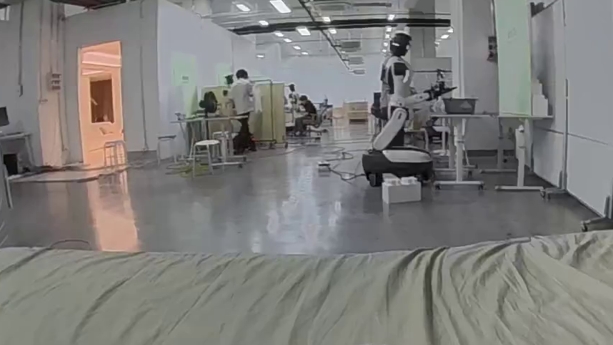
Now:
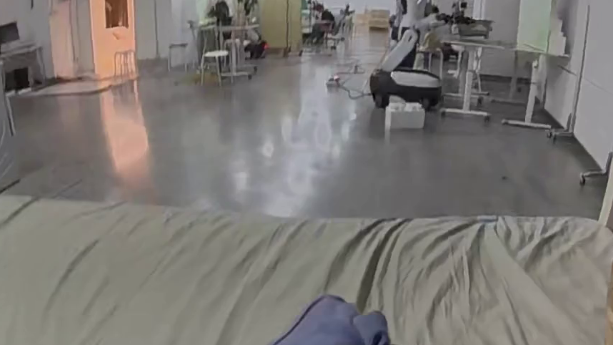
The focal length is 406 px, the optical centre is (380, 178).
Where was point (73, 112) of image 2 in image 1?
[62, 200]
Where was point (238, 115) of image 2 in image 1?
[229, 202]
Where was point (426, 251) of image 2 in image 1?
[474, 267]
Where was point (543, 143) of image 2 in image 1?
[538, 203]
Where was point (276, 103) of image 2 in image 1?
[266, 191]
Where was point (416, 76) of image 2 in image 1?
[407, 152]
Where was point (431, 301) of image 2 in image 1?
[496, 302]
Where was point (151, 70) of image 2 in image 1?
[140, 162]
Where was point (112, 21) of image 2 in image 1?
[98, 116]
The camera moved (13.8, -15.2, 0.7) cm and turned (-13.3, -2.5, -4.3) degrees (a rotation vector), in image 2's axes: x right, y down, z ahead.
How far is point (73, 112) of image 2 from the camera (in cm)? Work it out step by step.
In image 1: (62, 200)
Lens distortion: too large to triangulate
Depth ≈ 396.0 cm
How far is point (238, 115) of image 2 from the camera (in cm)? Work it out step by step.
In image 1: (229, 202)
Lens distortion: too large to triangulate
Depth ≈ 376.6 cm
